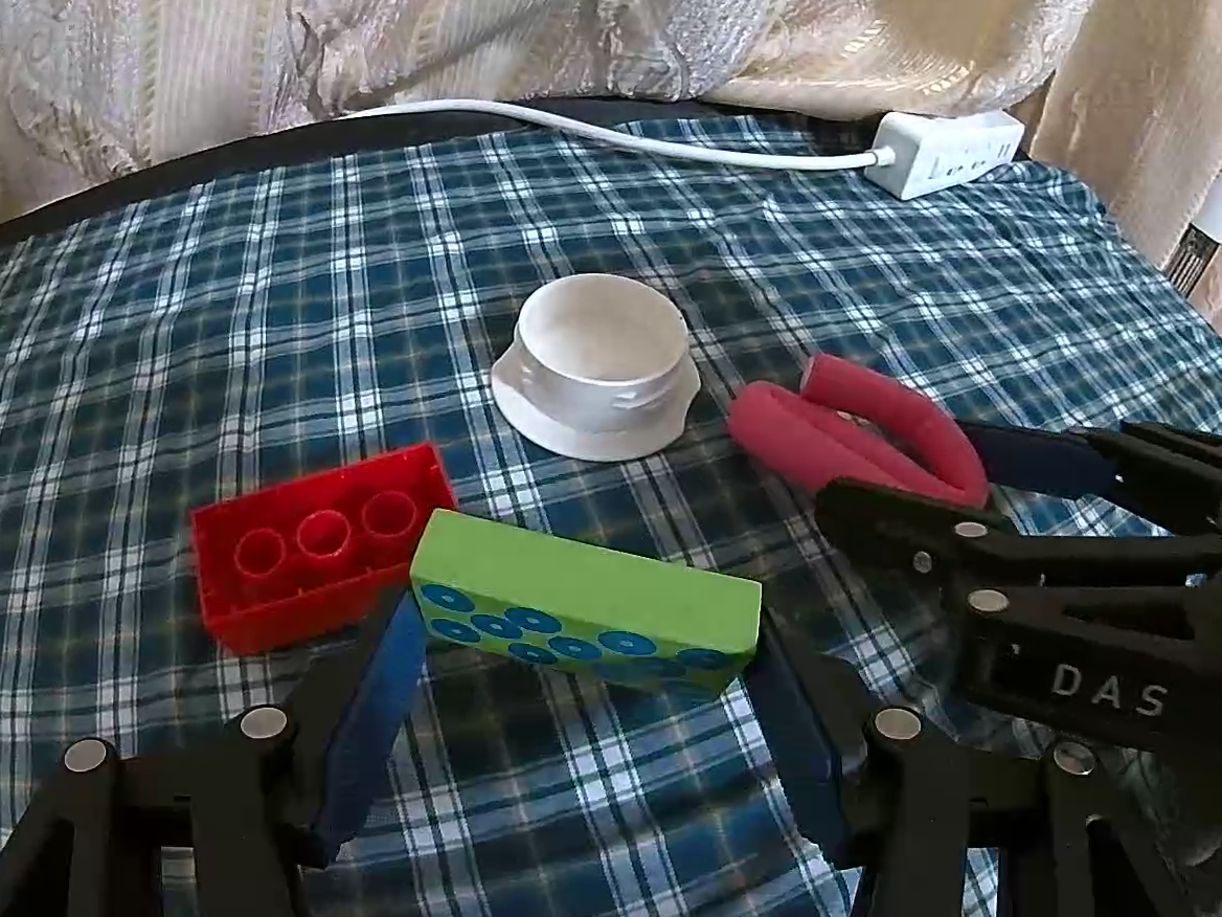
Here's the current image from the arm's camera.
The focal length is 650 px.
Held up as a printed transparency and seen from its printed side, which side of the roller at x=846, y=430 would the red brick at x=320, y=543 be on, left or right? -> Left.
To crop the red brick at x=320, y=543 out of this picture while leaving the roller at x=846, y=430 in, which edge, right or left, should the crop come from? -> Left.
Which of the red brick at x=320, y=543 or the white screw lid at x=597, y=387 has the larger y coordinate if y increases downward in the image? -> The red brick.
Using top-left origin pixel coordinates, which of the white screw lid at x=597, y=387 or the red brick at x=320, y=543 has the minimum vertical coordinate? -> The white screw lid.
